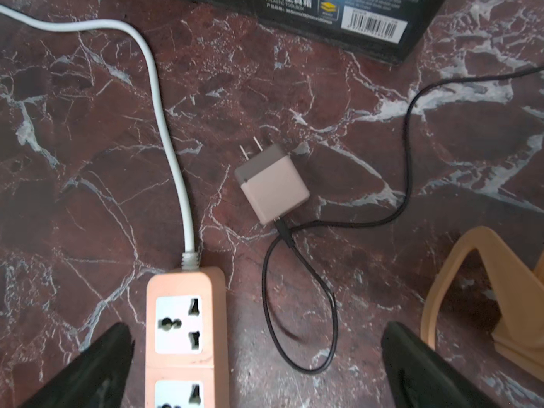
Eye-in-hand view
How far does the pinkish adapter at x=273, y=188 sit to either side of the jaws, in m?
0.011 m to the right.
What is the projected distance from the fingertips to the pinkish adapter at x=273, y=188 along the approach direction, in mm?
Approx. 106 mm.
